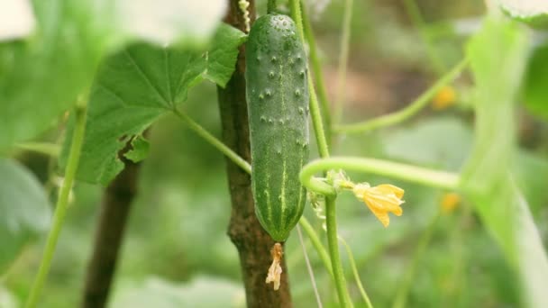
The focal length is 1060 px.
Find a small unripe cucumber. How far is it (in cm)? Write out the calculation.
Position in the image: (278, 122)
Edge pixels: (274, 15), (279, 240)
Size in the image = √((279 − 274)² + (240 − 15)²) = 225 px
True size ≈ 11.0 cm
Depth = focal length × true size ÷ size in the image = 1060 × 11.0 ÷ 225 = 51.8 cm
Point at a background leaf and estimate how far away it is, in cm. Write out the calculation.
Position in the image: (144, 96)
Edge pixels: (61, 165), (229, 26)
Size in the image = √((229 − 61)² + (165 − 26)²) = 218 px
True size ≈ 11.0 cm
Depth = focal length × true size ÷ size in the image = 1060 × 11.0 ÷ 218 = 53.5 cm
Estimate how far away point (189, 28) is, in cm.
38.5
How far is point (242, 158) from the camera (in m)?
0.553
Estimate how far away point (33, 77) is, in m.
0.410
